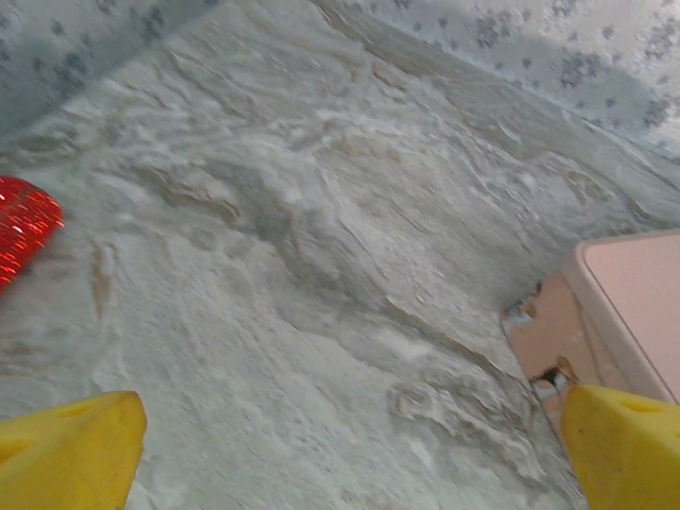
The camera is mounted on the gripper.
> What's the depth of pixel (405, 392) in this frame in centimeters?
25.2 cm
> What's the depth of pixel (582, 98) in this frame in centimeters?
52.2 cm
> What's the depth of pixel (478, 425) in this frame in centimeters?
25.2 cm
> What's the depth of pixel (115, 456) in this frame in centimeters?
8.3 cm
